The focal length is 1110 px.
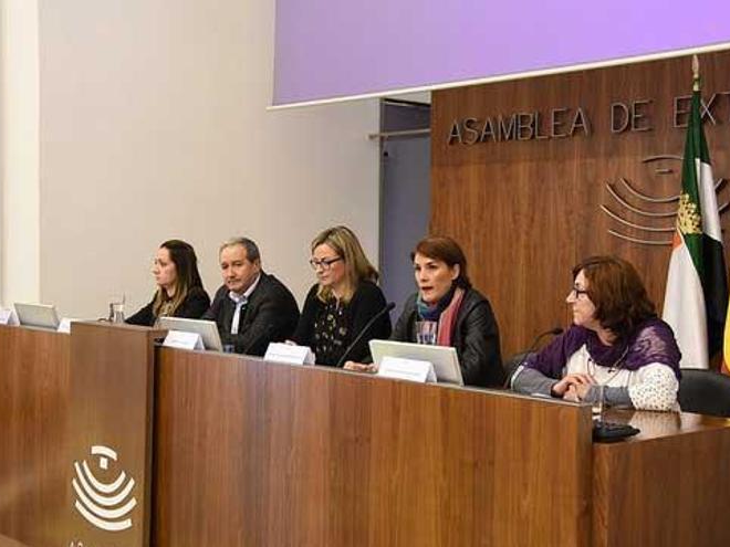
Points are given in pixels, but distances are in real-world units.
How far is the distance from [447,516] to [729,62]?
2.80 meters

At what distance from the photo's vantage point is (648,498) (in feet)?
7.29

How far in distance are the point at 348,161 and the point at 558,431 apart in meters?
4.21

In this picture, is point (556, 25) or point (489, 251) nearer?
point (556, 25)

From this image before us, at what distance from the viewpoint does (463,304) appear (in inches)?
135

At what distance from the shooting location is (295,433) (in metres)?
2.82

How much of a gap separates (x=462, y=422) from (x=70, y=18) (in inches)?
140

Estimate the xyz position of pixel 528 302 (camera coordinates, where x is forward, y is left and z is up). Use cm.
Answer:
(520, -77, -14)

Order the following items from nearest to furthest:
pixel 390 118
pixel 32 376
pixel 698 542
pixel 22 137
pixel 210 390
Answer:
pixel 698 542 < pixel 210 390 < pixel 32 376 < pixel 22 137 < pixel 390 118

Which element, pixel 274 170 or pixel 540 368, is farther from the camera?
pixel 274 170

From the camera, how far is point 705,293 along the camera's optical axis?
4.21m

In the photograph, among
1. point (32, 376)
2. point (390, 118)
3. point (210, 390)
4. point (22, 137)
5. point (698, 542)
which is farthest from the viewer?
point (390, 118)

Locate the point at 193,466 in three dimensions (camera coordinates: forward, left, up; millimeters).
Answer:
(3169, 491, -553)

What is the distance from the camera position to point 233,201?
5.81 meters

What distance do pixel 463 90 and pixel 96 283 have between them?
6.72ft

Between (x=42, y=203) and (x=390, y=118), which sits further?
(x=390, y=118)

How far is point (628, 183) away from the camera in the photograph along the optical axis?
4766 millimetres

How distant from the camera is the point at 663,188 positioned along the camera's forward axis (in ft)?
15.2

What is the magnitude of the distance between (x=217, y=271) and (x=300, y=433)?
308 centimetres

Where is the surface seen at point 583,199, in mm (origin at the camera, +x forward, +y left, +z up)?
(4938, -979, 332)

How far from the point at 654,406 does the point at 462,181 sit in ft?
9.54

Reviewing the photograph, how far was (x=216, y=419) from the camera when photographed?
3.09 meters

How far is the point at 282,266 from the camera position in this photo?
6.03 meters
